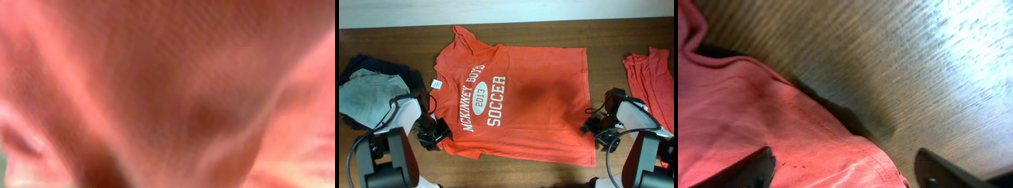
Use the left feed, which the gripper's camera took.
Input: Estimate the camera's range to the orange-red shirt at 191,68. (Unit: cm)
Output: 7.6 cm
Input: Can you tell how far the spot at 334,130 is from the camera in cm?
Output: 9.5 cm
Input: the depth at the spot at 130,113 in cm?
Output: 8.3 cm
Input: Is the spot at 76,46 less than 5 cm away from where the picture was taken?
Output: No
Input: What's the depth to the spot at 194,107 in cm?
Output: 8.2 cm
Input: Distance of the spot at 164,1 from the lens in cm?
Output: 6.6 cm
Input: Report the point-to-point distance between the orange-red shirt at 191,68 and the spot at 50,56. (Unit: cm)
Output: 3.4 cm
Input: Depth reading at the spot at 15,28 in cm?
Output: 7.1 cm
